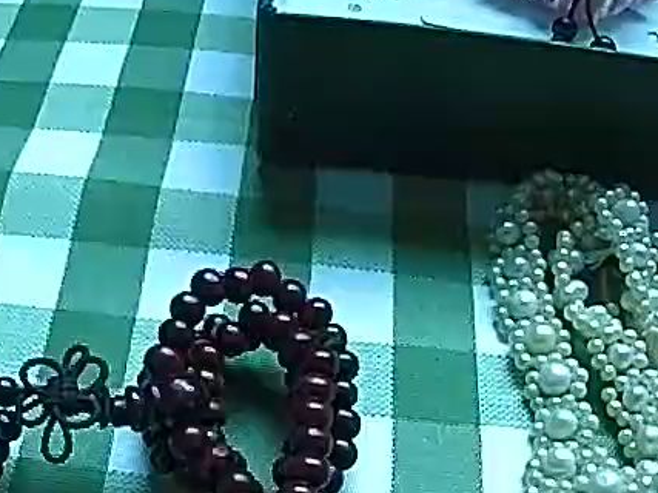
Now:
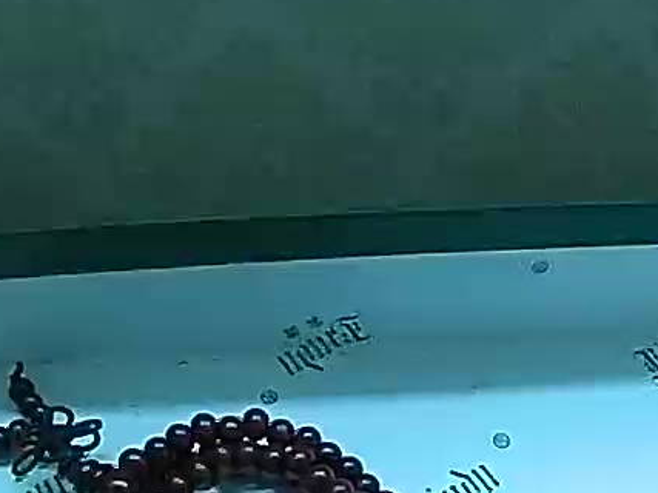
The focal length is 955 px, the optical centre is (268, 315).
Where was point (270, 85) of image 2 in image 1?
out of view
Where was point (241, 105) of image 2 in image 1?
out of view
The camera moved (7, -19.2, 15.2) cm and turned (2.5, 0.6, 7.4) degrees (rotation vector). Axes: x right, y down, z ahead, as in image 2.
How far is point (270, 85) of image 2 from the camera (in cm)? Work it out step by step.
In image 1: out of view, so can't triangulate
Estimated depth: about 33.8 cm
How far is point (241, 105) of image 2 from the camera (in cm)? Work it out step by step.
In image 1: out of view, so can't triangulate
Estimated depth: about 34.4 cm
